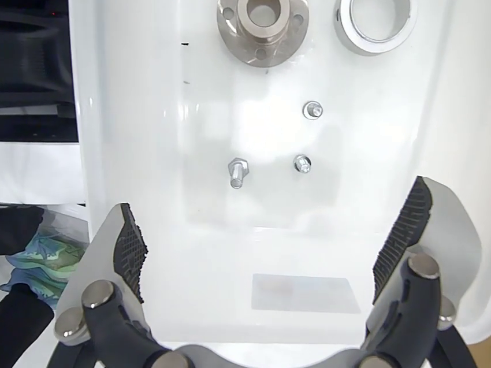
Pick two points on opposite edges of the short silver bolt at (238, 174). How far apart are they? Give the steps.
Real span ~ 2.2 cm
Endpoints: (237, 157), (240, 187)
Span in the image = sqrt((240 - 237)**2 + (187 - 157)**2) = 30 px
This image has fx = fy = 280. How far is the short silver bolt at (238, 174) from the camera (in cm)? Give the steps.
Depth = focal length * real span / span in the image = 280 * 2.2 / 30 = 20.5 cm
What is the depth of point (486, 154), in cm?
21.0
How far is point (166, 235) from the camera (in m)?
0.222
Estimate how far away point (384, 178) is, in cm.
21.2
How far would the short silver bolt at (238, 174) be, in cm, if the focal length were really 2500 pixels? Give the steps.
Depth = focal length * real span / span in the image = 2500 * 2.2 / 30 = 183.3 cm
